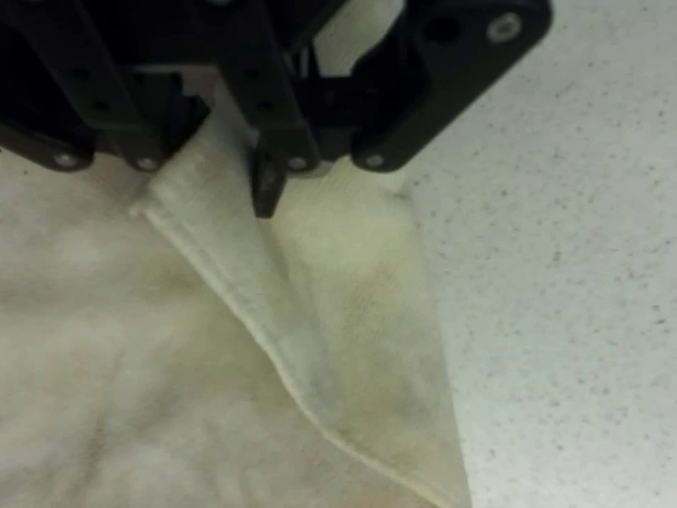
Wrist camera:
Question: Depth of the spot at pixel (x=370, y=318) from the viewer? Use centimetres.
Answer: 19.1

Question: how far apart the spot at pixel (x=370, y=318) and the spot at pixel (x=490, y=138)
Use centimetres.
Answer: 8.9

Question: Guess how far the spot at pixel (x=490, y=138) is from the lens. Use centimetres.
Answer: 21.0

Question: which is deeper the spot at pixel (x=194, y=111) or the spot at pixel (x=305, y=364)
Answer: spot at pixel (x=305, y=364)

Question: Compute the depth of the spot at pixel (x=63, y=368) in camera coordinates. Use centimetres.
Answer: 18.9

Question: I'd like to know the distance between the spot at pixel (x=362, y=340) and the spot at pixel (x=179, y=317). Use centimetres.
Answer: 6.9

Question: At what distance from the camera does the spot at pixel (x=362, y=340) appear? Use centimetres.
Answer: 19.0

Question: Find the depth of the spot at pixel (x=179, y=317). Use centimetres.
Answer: 19.4

